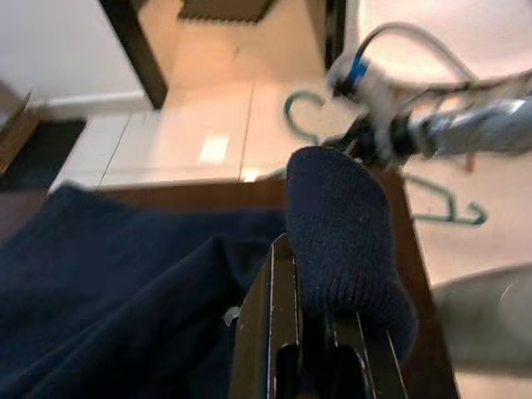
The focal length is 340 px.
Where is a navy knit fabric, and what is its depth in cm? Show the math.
Pixel: (342, 224)
Edge pixels: (297, 269), (394, 244)
Size in the image = sqrt((394 - 297)^2 + (269 - 244)^2) = 100 px
Physical size ≈ 2.4 cm
Depth = focal length * physical size / size in the image = 340 * 2.4 / 100 = 8.2 cm
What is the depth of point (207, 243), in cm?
21.4
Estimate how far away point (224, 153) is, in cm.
123.8
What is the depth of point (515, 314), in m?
0.34
